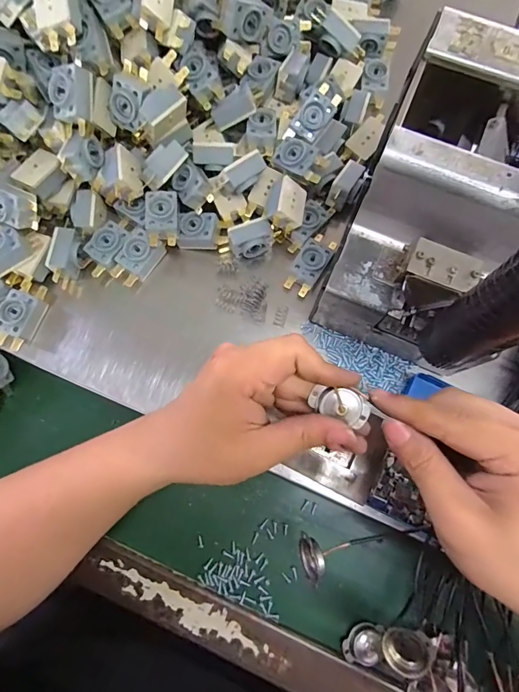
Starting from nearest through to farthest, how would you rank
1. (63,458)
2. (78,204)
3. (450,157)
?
(450,157) < (63,458) < (78,204)

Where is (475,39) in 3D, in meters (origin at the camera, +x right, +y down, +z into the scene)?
(0.131, -0.186, 0.241)

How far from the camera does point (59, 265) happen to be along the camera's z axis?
1.081 feet

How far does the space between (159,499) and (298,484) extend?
0.382 ft

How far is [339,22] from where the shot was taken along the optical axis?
14.38 inches

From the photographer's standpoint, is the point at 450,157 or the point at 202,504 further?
the point at 202,504

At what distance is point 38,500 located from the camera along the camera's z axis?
26.8 centimetres

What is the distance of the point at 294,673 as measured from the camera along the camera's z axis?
30.0cm

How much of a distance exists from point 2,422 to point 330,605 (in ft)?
1.036

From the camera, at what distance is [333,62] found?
0.389 metres

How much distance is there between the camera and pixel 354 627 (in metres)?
0.304

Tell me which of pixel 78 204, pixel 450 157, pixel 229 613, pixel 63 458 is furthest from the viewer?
pixel 78 204

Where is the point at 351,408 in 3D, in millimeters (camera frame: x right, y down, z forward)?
(52, 35, 223)

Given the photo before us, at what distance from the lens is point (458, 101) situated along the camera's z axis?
282mm

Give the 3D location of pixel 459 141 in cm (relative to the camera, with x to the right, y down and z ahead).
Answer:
(14.7, -15.0, 29.1)

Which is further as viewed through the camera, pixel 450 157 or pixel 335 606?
pixel 335 606

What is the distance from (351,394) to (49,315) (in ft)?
0.887

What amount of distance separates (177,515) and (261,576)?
0.083 metres

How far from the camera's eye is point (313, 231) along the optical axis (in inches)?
13.81

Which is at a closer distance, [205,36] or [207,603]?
[207,603]

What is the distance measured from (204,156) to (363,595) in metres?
0.388

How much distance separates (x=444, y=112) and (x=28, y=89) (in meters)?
0.336

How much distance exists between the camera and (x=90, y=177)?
0.337 m
